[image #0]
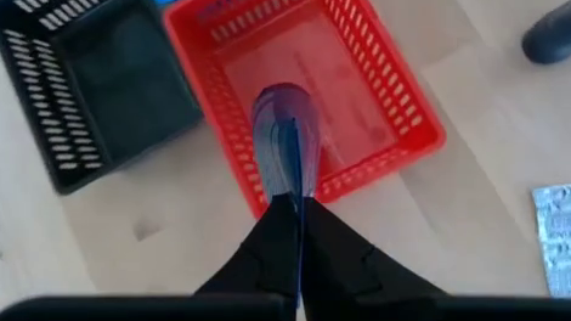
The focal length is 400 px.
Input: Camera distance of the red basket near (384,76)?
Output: 0.242 m
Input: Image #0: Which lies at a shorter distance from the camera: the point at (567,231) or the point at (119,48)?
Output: the point at (567,231)
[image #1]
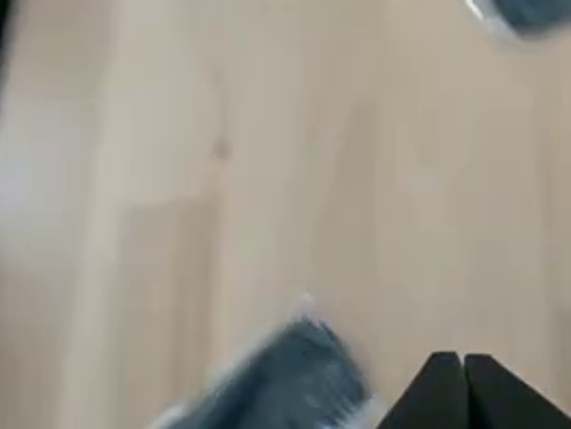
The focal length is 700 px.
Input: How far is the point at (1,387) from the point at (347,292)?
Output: 0.109 m
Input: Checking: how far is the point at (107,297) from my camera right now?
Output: 0.216 m
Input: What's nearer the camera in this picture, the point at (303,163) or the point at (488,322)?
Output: the point at (488,322)
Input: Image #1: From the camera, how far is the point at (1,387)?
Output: 0.218 m
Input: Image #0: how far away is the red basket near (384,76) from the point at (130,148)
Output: 0.188 m
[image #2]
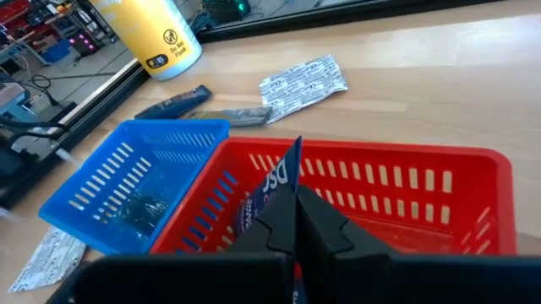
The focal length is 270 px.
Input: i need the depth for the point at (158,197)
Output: 0.263 m
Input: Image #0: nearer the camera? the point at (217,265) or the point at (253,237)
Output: the point at (253,237)
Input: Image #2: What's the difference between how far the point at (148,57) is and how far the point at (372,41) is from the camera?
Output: 0.149 m
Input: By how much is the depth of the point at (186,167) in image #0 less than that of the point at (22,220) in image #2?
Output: 0.068 m
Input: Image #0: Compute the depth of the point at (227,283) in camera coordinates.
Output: 0.062 m
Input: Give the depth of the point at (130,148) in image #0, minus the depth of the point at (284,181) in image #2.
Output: 0.182 m
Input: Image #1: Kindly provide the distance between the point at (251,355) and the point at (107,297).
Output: 0.052 m
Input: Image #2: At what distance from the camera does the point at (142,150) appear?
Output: 0.296 m
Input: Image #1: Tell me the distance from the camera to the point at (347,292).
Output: 0.186 m
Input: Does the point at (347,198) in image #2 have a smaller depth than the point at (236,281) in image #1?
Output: yes
